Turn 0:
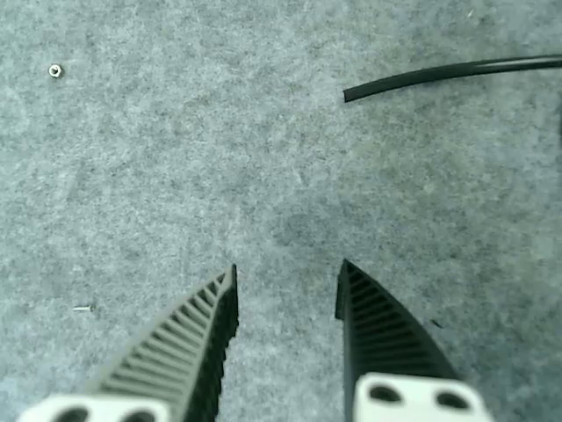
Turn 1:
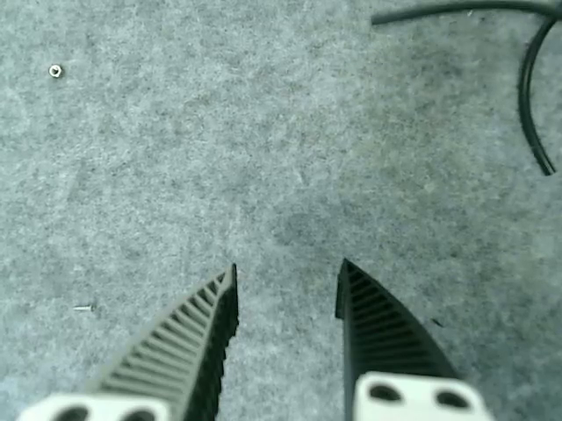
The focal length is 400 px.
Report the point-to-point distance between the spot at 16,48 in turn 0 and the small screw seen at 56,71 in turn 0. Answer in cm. approx 2.5cm
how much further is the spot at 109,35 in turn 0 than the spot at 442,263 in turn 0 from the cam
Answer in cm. By about 2.5cm.
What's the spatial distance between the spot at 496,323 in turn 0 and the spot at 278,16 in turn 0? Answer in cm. It's about 15.4cm.
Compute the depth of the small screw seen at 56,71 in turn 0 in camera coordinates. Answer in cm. About 18.2cm from the camera.
